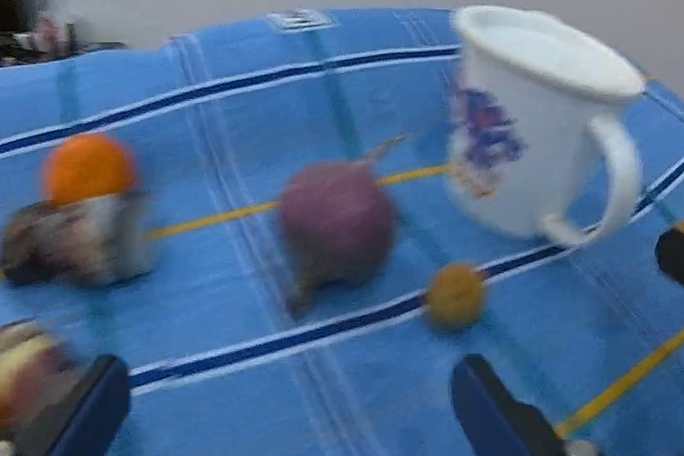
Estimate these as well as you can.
Query: Is it untrue that the purple round root is not left of the mug?
Result: yes
Query: From the middle of the image, which direction, left or right, should a sideways sweep go so that it reaches the border having never met the mug?
Result: left
Query: Turn the image a quarter turn anticlockwise: which of the mug or the purple round root is then nearer the right-hand edge?
Result: the purple round root
